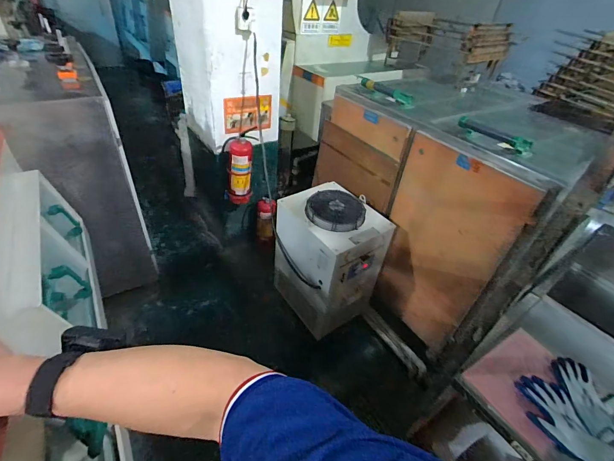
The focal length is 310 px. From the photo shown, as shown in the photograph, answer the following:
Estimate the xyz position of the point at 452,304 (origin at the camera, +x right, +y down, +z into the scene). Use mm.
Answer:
(710, 361, 1575)

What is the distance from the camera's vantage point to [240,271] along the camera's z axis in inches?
97.12

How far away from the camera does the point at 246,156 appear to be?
5.811 ft

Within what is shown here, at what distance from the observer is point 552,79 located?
1.843 m

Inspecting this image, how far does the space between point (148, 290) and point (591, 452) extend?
2009 millimetres

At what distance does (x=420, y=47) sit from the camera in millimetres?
2309

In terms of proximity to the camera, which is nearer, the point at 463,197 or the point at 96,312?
the point at 96,312

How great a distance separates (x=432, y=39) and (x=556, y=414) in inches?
92.90

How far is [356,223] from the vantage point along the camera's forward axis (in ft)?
4.836

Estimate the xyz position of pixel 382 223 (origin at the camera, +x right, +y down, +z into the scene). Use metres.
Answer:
(0.362, -0.036, 1.523)

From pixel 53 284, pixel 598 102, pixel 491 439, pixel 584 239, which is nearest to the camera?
pixel 584 239

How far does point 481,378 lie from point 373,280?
37.45 inches

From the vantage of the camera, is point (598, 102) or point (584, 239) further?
point (598, 102)

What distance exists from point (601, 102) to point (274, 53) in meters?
1.937

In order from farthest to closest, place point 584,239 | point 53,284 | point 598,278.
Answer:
point 598,278
point 53,284
point 584,239

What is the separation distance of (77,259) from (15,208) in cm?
24.6

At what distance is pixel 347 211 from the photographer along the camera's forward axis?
150.8 centimetres

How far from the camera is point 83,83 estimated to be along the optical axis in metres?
1.611

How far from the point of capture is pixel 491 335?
0.951 metres

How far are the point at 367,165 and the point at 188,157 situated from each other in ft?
4.565

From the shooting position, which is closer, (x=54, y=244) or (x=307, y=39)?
(x=54, y=244)

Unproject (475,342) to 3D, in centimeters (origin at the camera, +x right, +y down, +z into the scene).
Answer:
(40.5, 27.0, 78.1)

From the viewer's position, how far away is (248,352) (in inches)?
81.31
